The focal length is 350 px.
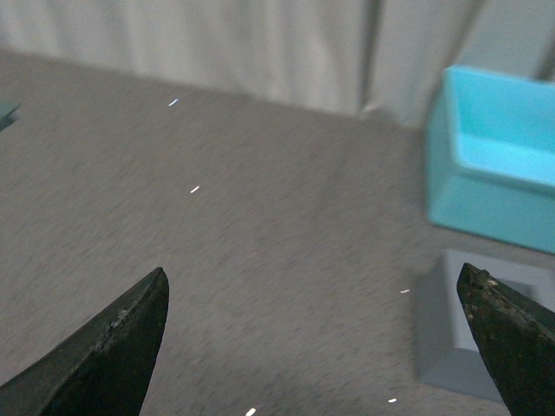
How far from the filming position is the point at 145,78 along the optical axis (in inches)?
25.50

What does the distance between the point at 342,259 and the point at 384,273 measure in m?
0.047

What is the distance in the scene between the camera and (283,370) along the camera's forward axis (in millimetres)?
304

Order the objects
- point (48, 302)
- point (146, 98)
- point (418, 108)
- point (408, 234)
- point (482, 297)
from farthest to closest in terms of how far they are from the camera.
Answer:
point (146, 98) → point (418, 108) → point (408, 234) → point (48, 302) → point (482, 297)

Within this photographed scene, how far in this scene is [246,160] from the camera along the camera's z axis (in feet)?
1.625

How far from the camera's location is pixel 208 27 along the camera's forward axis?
54.1 centimetres

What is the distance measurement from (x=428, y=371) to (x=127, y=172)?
420 mm

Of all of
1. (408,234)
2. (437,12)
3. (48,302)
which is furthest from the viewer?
(437,12)

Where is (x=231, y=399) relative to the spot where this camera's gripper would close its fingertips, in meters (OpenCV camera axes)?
(-0.048, 0.136, 0.184)

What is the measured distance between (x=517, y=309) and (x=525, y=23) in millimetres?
522

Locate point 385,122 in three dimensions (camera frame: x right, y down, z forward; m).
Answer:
(0.182, -0.151, 0.577)

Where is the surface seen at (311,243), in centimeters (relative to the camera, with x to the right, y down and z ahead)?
(4.0, 3.5, 39.8)

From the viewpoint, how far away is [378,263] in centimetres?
38.3

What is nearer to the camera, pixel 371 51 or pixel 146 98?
pixel 371 51

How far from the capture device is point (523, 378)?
78 mm

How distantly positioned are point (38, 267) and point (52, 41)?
491 mm

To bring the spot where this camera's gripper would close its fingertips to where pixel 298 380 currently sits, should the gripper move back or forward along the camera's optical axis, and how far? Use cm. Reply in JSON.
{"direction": "forward", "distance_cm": 19.6}

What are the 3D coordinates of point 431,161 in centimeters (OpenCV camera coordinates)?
(21.3, -7.1, 47.6)

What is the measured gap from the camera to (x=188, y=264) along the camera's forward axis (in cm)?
37.2

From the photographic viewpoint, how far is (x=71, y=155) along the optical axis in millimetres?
486

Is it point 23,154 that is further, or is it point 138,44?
point 138,44

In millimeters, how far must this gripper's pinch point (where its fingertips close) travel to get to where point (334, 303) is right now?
261

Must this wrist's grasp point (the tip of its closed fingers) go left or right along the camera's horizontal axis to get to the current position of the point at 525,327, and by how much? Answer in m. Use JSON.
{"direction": "right", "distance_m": 0.045}

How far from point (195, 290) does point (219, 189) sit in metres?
0.149

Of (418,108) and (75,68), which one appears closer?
(418,108)

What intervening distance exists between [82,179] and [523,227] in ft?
1.776

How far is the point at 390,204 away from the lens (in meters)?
0.446
